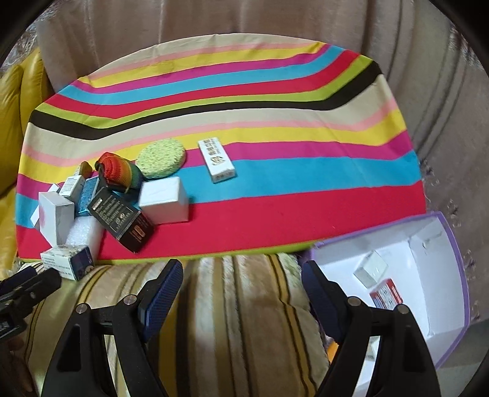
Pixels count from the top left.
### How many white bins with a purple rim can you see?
Just one

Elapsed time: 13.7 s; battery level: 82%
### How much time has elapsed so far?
The elapsed time is 13.7 s.

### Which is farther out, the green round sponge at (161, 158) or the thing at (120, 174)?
the green round sponge

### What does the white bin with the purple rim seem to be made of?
It seems to be made of plastic.

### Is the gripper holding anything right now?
No, nothing

